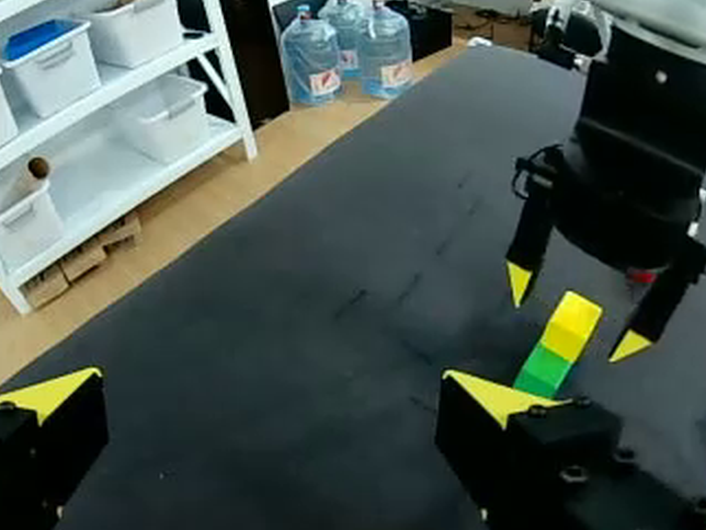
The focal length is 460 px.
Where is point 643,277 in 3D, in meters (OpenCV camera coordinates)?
(0.293, 0.021, 0.398)

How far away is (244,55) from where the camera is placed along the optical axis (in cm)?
173.2

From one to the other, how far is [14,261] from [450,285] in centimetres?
145.5

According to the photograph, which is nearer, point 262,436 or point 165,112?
point 262,436

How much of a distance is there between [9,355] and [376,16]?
79.89 inches

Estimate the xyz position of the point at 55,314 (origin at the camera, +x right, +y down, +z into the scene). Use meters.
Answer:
(-0.992, 0.196, 1.330)

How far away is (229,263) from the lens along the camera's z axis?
0.459 metres

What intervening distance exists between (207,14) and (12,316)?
135.2 centimetres

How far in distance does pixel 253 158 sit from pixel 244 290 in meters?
1.505

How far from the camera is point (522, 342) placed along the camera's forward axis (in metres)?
0.376

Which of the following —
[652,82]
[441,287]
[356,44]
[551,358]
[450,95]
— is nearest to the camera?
[652,82]

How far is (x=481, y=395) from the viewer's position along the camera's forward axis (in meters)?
0.097

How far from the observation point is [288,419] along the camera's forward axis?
0.343 meters

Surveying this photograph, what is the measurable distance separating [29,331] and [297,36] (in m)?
1.643

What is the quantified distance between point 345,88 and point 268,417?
2.057 m

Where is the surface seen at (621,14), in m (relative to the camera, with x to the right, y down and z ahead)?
(0.116, -0.095, 0.145)

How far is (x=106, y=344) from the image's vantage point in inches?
15.42

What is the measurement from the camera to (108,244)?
148.7cm

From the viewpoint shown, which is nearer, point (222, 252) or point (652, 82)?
point (652, 82)

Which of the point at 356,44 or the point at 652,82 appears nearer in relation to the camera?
the point at 652,82

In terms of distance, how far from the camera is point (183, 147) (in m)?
1.599

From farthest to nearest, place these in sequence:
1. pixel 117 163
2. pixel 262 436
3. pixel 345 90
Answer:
pixel 345 90, pixel 117 163, pixel 262 436

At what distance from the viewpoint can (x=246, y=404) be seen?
0.354 meters
